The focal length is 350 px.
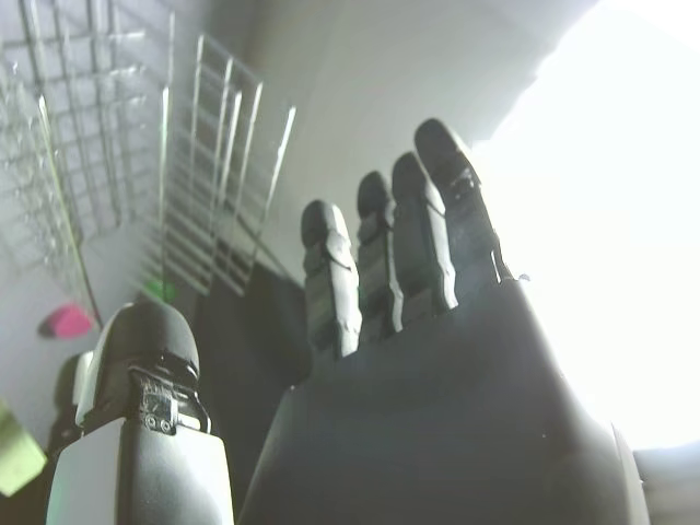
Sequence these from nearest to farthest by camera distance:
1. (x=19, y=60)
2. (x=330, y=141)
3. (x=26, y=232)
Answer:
(x=19, y=60) → (x=26, y=232) → (x=330, y=141)

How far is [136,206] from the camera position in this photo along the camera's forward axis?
0.377 meters

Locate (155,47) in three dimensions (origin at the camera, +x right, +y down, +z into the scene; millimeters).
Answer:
(-171, -179, 278)

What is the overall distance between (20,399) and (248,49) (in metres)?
0.518

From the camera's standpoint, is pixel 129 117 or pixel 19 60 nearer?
pixel 19 60

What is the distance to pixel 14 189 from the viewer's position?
26.1 centimetres

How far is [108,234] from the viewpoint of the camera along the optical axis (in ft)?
1.218

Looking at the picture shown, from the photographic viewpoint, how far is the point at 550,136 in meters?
0.326

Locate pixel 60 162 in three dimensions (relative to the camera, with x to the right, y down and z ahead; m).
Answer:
(-0.244, -0.087, 0.274)

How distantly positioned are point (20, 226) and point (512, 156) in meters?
0.440

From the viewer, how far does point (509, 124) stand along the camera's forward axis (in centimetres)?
33.3

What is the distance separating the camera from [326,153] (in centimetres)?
43.0

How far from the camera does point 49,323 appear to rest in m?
0.392

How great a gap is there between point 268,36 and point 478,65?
8.79 inches

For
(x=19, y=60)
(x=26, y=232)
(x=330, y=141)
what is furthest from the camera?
(x=330, y=141)

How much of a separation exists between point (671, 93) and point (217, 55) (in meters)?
0.400

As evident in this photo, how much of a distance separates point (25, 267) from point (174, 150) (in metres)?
0.173

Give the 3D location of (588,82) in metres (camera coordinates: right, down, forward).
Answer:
(0.180, -0.156, 0.289)

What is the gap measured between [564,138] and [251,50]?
1.108 ft

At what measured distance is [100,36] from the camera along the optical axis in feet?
0.778

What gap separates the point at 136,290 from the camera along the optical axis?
47.8 cm

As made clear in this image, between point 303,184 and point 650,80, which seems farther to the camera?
point 303,184
